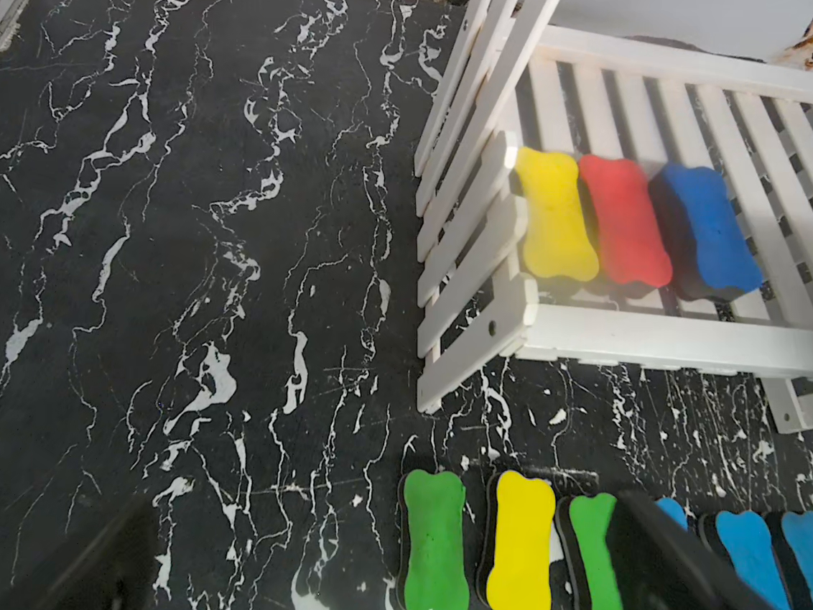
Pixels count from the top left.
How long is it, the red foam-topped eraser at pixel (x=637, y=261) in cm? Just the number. 6.6
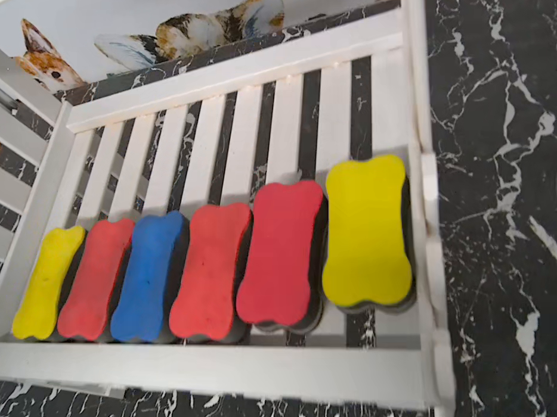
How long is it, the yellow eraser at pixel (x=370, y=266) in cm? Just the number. 6.7
